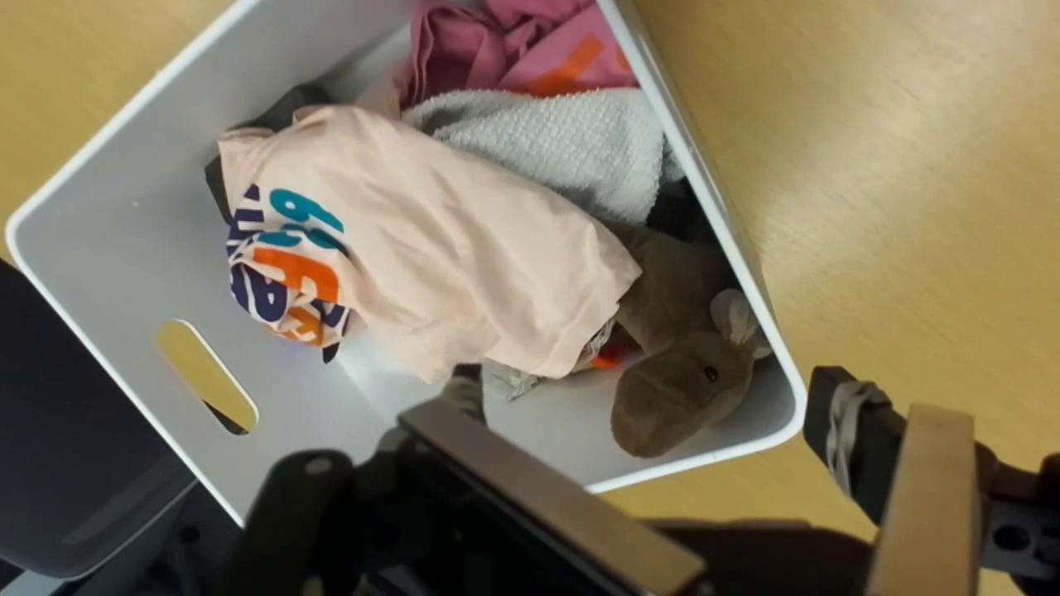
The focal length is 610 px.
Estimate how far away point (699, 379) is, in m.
0.263
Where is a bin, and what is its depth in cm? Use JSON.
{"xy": [116, 233], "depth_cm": 42.3}
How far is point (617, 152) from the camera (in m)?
0.334
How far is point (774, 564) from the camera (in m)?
0.086
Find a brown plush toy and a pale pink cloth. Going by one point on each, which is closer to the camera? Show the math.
Brown plush toy: pixel (686, 317), depth: about 30.4 cm
Pale pink cloth: pixel (484, 271), depth: about 35.2 cm
Comparison: 30.4 < 35.2
Closer: brown plush toy
